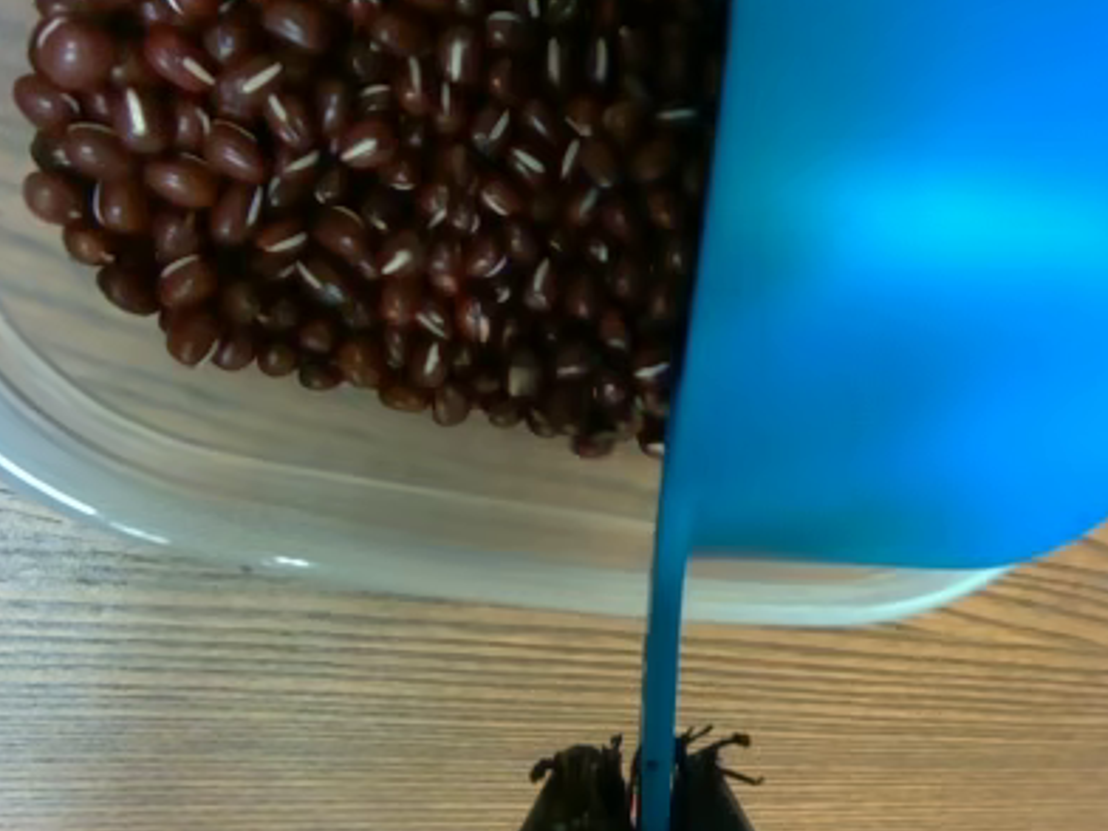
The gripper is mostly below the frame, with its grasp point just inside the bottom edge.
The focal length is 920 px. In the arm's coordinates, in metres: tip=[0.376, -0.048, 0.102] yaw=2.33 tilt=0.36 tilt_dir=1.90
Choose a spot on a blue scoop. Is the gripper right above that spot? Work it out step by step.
Blue scoop: pixel (925, 122)
Going straight down, the gripper lands at: (489, 357)
Offset right in the image ≈ 0.033 m
Offset up in the image ≈ 0.061 m
Image right, in the arm's axes = (cos(yaw), sin(yaw)) = (cos(2.33), sin(2.33)) = (-0.688, 0.725)
Image up, in the arm's axes = (-sin(yaw), cos(yaw)) = (-0.725, -0.688)
Move = offset right * image right + offset up * image up = 0.033 * (-0.688, 0.725) + 0.061 * (-0.725, -0.688) = (-0.067, -0.018) m
Goal = tip + move = (0.376, -0.048) + (-0.067, -0.018) = (0.309, -0.066) m
Distance to move = sqrt((-0.067)^2 + (-0.018)^2) = 0.069 m
Lined up (within 0.02 m)? 0.069 >= 0.02, so no
